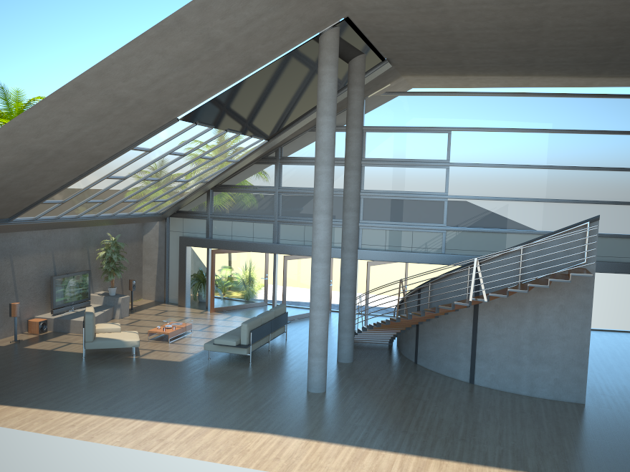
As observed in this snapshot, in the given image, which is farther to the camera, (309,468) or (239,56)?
(239,56)

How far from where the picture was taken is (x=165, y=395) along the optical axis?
467 inches

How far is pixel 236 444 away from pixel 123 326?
8723 mm

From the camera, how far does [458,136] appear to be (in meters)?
17.5

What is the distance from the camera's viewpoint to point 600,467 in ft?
30.4

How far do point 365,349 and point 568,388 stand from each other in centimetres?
513

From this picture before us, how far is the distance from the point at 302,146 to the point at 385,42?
5.59 m

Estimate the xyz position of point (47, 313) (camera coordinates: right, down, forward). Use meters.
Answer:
(-7.21, 2.09, 17.16)

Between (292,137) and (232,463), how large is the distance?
11.4 m

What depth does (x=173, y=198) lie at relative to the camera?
19037 mm

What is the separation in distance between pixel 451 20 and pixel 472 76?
5809 millimetres

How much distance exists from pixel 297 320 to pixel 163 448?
385 inches

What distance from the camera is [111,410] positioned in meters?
11.0

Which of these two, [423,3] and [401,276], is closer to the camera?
[423,3]

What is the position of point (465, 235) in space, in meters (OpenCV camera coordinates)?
(4.18, -0.02, 17.62)

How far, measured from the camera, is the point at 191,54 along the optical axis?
10.3 m

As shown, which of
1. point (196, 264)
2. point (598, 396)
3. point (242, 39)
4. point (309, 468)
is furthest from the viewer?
point (196, 264)

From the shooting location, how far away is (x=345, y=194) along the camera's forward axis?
14.3 metres

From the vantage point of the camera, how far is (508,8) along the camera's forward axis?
1092 centimetres

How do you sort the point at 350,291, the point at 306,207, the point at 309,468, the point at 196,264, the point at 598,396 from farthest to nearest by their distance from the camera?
the point at 196,264
the point at 306,207
the point at 350,291
the point at 598,396
the point at 309,468

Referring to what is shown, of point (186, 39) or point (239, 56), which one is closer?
point (186, 39)

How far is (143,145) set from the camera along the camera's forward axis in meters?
13.3

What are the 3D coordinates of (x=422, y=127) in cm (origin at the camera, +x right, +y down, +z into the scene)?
(298, -299, 1763)
